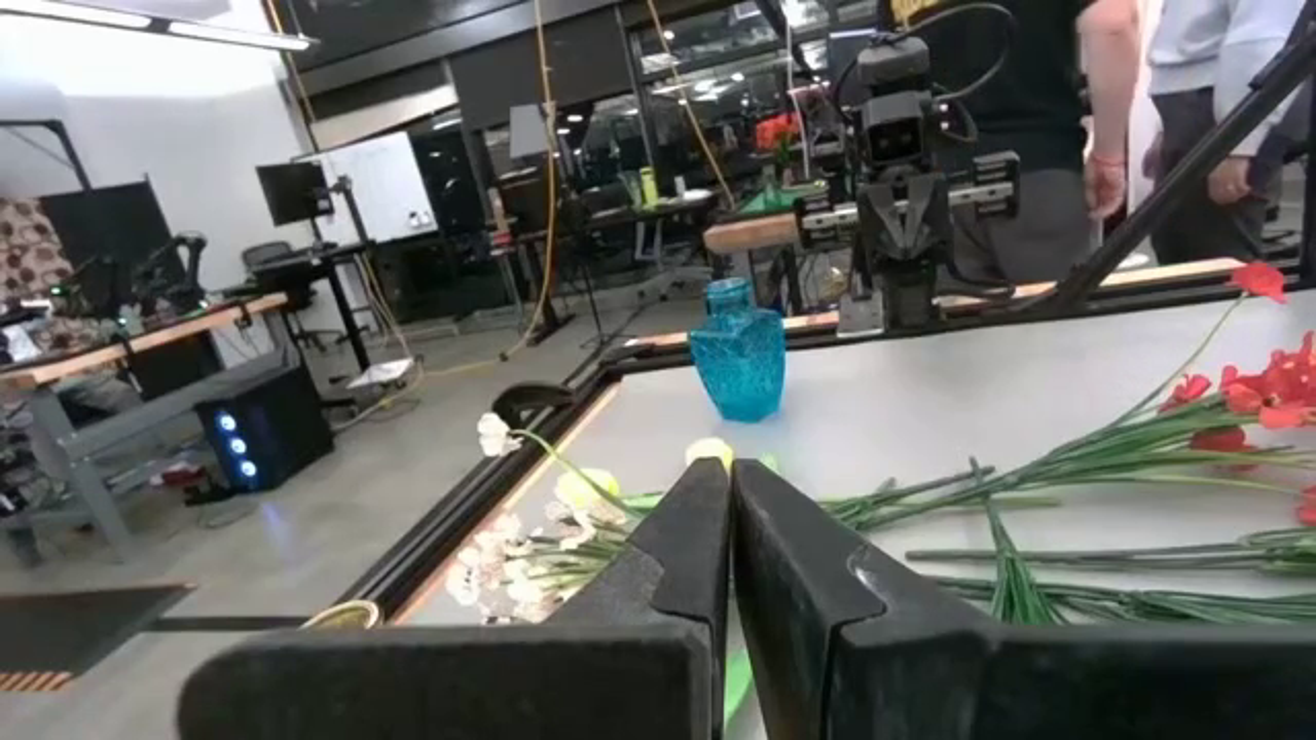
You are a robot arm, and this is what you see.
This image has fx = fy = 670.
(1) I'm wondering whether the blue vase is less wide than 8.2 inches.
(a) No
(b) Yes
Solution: b
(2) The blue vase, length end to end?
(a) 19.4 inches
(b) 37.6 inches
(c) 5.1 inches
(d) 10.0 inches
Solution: c
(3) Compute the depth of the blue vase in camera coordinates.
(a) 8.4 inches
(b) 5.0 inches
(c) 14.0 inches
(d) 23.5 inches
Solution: d
